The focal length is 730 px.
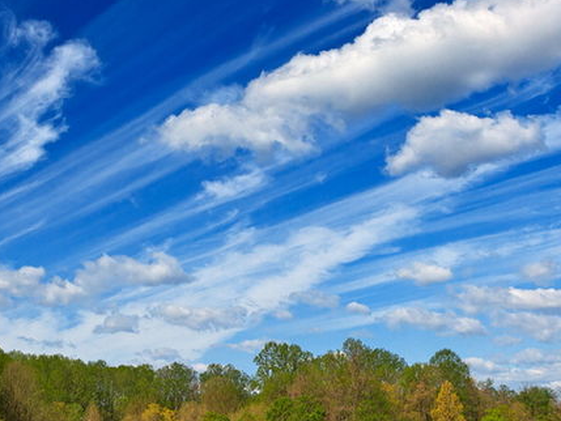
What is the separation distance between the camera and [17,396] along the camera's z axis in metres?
68.4

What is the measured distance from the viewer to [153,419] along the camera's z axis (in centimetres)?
7868

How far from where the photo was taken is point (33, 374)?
248 feet

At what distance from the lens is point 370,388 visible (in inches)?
3030

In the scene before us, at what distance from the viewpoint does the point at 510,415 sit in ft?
251

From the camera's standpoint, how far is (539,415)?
78443 mm

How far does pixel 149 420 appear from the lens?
78.1 m

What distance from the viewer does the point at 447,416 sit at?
8340 centimetres

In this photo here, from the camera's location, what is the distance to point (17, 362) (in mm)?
74353
